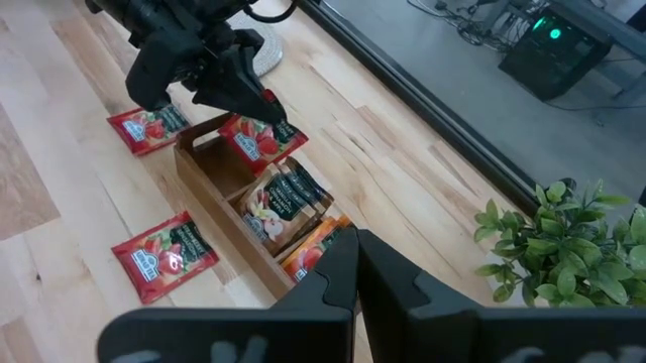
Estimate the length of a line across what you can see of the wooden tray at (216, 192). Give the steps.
Real size ≈ 16.3 cm
Edges: (196, 125), (256, 274)
Apparent size = √((256 − 196)² + (274 − 125)²) = 161 px
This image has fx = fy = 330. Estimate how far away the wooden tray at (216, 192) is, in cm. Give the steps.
Depth = focal length × real size / apparent size = 330 × 16.3 / 161 = 33.4 cm
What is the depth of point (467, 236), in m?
0.432
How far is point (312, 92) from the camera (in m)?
0.511
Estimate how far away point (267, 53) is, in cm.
52.4
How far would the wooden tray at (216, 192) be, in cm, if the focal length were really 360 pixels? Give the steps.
Depth = focal length × real size / apparent size = 360 × 16.3 / 161 = 36.4 cm
